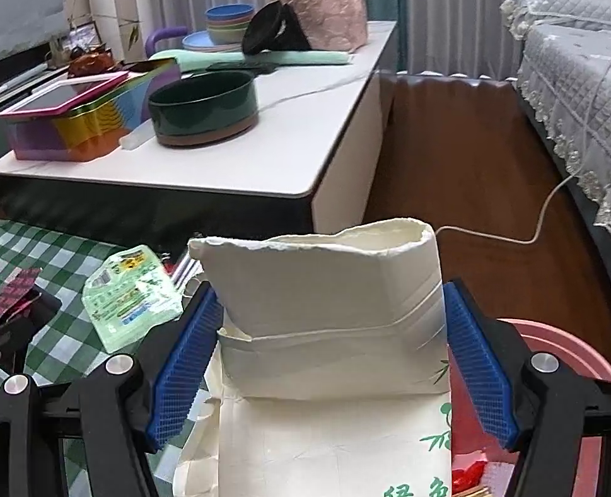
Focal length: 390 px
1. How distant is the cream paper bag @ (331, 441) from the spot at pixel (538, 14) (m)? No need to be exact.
1.62 meters
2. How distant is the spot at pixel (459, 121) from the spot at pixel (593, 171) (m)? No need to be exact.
0.84 meters
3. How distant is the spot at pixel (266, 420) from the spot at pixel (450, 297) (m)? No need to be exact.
0.08 meters
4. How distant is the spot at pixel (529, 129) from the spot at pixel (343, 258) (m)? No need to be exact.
1.58 meters
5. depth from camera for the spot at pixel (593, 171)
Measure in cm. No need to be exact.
68 centimeters
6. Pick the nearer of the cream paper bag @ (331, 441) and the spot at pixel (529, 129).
The cream paper bag @ (331, 441)
